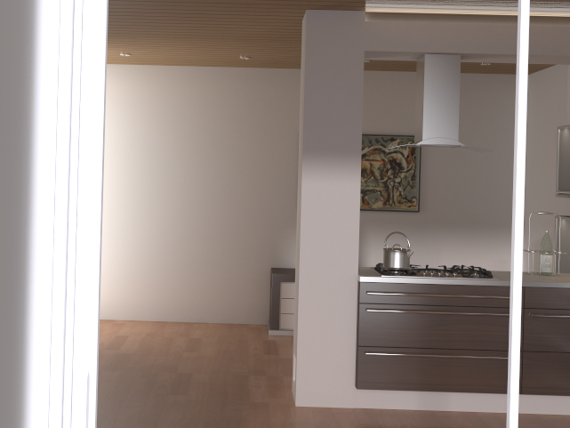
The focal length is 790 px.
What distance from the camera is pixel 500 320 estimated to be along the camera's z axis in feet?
17.8

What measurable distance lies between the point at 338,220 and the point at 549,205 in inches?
127

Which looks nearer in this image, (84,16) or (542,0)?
(84,16)

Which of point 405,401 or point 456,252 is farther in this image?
point 456,252

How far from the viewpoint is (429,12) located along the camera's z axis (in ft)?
17.6

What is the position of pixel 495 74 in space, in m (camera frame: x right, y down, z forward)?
(2.20, -1.47, 8.37)

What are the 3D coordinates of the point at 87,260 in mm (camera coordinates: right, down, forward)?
(-491, 115, 1942)

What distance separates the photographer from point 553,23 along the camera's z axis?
545cm

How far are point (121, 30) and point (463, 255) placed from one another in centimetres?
433

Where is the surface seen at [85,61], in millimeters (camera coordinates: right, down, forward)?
(-495, -378, 1918)

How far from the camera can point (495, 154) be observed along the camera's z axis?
8.41 m

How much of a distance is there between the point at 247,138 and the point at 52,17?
641 cm

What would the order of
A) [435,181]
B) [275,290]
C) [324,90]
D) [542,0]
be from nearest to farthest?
[542,0] → [324,90] → [275,290] → [435,181]

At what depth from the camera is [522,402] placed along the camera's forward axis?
218 inches

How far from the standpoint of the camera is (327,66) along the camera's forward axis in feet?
17.6

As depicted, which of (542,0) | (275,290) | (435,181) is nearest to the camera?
(542,0)

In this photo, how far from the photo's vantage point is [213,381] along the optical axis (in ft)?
19.7

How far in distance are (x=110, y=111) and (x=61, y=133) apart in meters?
6.48

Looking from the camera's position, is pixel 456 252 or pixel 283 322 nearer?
pixel 283 322

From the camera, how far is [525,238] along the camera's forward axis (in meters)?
8.41

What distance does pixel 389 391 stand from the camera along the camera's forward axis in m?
5.48

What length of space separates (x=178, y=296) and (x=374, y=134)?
2678 millimetres

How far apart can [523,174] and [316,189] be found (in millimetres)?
3429
